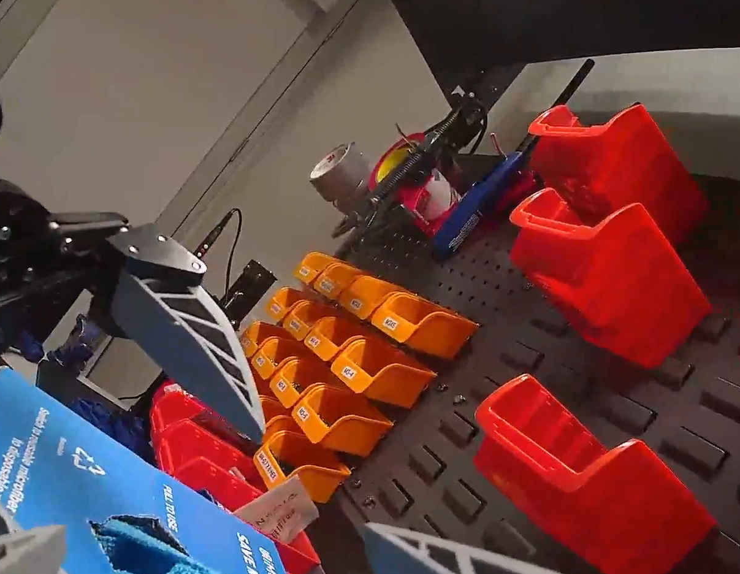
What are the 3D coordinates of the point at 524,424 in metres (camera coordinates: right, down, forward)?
(0.109, 0.094, 0.431)

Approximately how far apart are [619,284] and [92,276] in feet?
1.343

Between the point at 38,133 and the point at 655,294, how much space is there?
7.680 ft

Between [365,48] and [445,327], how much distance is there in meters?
2.033

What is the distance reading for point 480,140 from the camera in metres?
1.208

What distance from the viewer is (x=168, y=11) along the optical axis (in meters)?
2.316

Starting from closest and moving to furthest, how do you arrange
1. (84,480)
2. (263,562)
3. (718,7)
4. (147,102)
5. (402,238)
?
(84,480) → (263,562) → (718,7) → (402,238) → (147,102)

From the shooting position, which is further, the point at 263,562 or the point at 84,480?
the point at 263,562

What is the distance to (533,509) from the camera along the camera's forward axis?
14.61 inches

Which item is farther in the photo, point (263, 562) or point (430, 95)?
point (430, 95)

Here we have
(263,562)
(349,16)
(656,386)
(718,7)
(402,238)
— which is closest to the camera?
(263,562)

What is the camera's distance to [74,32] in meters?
2.175

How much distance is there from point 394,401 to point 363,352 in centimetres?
8.1

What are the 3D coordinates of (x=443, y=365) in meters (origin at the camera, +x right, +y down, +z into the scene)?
(0.091, 0.091, 0.737)

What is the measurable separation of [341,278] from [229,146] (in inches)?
70.66

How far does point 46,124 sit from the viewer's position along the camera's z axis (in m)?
2.191

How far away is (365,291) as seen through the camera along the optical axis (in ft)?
2.717

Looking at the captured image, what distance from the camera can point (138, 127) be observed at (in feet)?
7.738

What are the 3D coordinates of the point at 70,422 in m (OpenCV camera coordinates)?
(-0.136, 0.060, 0.250)

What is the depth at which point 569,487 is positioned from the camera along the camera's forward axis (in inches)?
13.50

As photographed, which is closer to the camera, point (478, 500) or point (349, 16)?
point (478, 500)

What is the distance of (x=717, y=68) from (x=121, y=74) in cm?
207.6

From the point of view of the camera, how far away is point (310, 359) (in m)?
0.835
